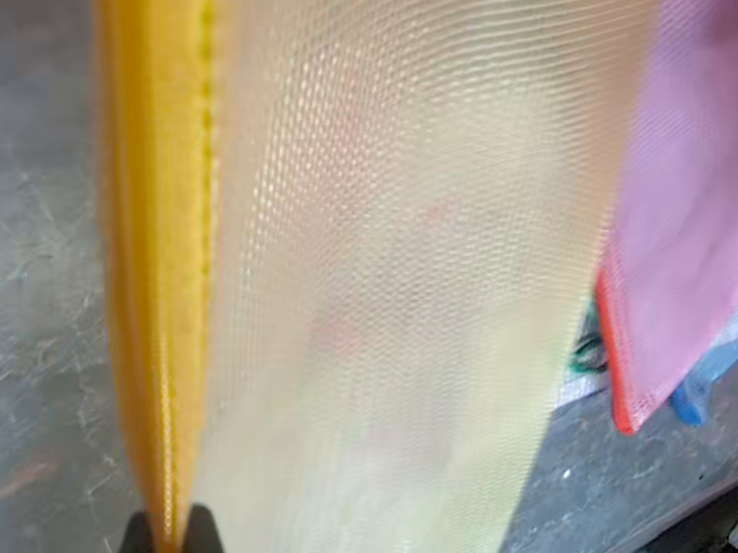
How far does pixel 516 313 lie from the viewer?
273mm

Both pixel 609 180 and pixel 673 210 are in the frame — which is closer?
pixel 609 180

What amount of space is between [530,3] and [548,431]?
0.690ft

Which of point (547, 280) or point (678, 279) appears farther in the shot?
point (678, 279)

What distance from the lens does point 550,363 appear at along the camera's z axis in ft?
1.039

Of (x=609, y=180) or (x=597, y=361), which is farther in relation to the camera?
(x=597, y=361)

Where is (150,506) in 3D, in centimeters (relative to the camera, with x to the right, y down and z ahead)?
(-2.8, 2.7, 8.6)

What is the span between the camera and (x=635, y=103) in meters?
0.254

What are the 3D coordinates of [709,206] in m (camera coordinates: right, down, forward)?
(0.134, -0.031, 0.333)

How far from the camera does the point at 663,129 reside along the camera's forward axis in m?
0.277

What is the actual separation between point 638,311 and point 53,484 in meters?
0.241

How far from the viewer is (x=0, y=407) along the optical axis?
168 mm

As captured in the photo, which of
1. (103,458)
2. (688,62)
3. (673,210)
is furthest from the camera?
(673,210)

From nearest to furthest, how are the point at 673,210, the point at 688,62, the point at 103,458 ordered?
the point at 103,458 → the point at 688,62 → the point at 673,210

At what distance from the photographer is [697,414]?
42.0 cm

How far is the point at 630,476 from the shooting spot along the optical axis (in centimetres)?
43.5

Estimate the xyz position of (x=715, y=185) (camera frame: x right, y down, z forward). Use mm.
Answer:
(135, -38, 327)

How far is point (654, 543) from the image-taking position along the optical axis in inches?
19.51

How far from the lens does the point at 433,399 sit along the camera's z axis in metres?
0.262

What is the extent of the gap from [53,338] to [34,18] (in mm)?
80

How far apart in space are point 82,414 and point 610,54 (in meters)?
0.189

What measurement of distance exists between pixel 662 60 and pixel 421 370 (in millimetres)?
125

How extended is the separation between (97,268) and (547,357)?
0.199 m
